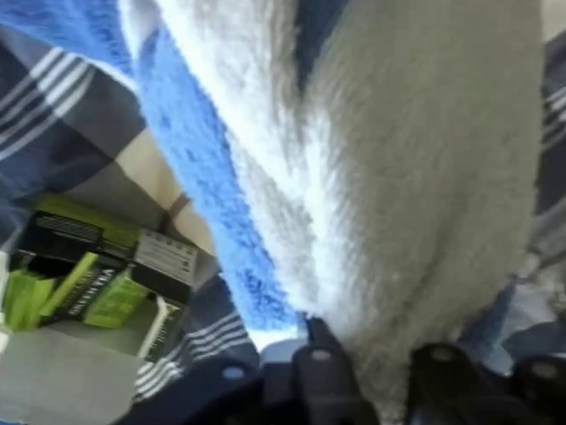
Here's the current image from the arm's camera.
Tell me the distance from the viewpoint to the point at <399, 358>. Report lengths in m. 0.136 metres.
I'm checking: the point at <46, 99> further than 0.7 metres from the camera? no
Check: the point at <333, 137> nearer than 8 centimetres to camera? no
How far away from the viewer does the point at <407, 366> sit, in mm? About 134 millimetres.
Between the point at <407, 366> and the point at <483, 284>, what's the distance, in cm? Looks like 2.5 centimetres.
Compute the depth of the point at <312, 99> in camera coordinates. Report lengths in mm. Around 136 millimetres.
